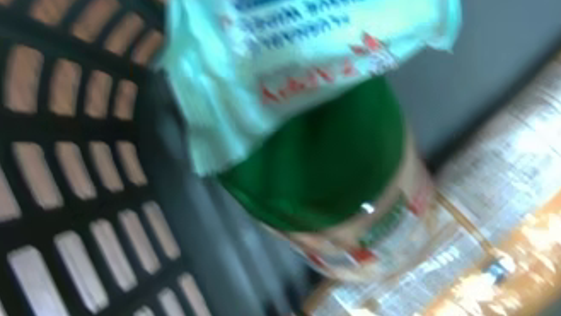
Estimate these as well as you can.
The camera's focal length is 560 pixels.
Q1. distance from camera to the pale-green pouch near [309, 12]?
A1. 17.0 cm.

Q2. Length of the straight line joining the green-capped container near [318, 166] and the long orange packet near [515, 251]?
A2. The distance is about 11.1 cm.

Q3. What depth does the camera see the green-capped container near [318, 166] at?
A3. Close to 17.5 cm.

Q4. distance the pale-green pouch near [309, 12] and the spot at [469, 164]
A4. Around 11.0 cm.

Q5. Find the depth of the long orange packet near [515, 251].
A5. Looks like 22.9 cm.

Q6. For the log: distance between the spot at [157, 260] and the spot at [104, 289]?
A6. It comes to 4.5 cm.

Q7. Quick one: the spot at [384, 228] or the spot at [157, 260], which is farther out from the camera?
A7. My answer is the spot at [157, 260].

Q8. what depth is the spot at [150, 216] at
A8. Maybe 24.7 cm.

